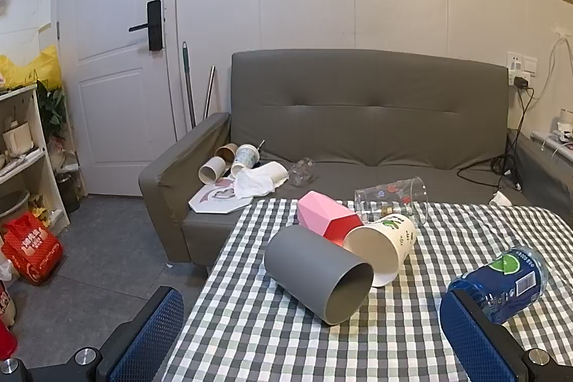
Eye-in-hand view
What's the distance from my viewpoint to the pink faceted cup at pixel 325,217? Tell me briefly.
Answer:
Depth: 0.376 m.
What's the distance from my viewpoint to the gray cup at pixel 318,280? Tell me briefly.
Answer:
Depth: 0.278 m.
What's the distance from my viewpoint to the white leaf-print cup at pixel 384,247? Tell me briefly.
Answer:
Depth: 0.331 m.
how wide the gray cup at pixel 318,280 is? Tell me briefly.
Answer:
Just about 0.066 m.
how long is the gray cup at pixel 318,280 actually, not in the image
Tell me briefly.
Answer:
0.118 m or so.
